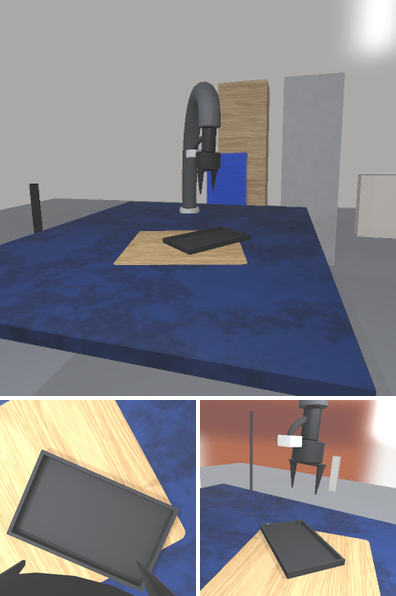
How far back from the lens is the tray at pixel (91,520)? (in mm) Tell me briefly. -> Looks like 252 mm.
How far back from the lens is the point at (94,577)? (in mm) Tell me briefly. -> Looks like 258 mm.
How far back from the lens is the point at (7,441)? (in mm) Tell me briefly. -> Looks like 250 mm.
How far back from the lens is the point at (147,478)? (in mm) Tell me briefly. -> Looks like 255 mm.
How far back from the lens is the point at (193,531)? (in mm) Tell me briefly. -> Looks like 259 mm.
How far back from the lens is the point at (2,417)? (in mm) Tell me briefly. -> Looks like 249 mm.
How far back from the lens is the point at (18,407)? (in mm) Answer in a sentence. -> I'd say 249 mm.
